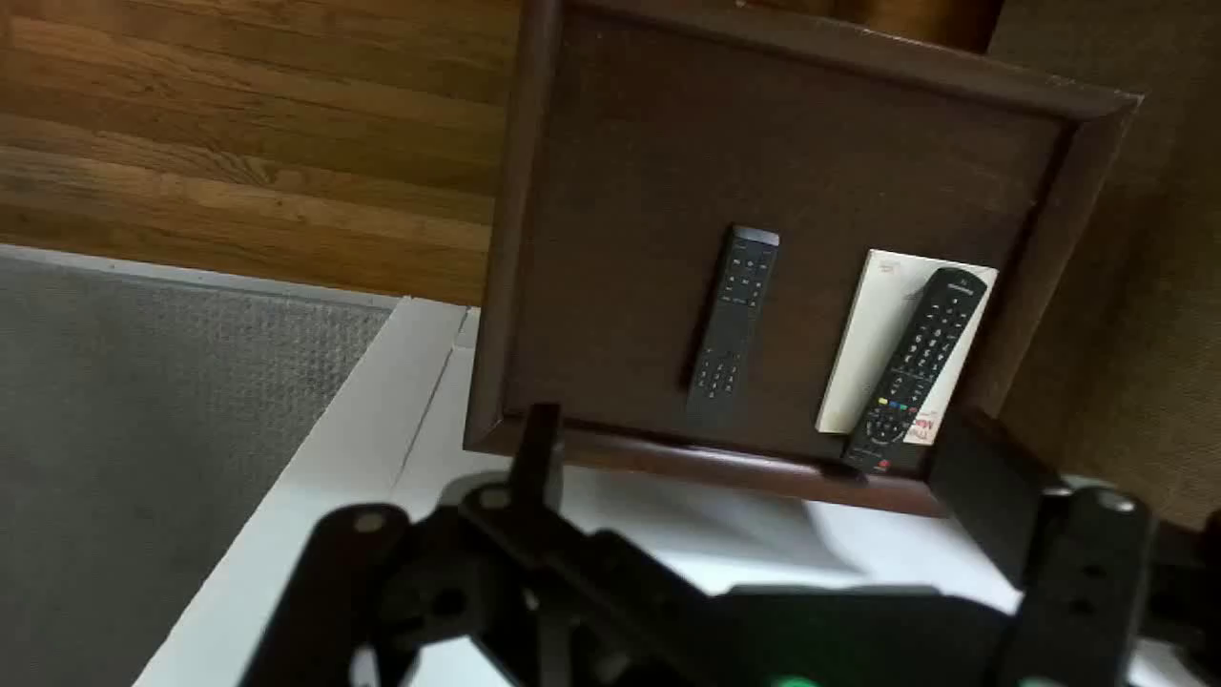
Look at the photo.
Physically, the grey remote at pixel (733, 320) is about 18.9 cm in length.
As the crow flies, the black remote at pixel (913, 366) to the table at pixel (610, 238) is 30.5 cm.
The width of the grey remote at pixel (733, 320) is 4.8 cm.
Going straight from the grey remote at pixel (733, 320) to the book at pixel (866, 334) covers 13.4 cm.
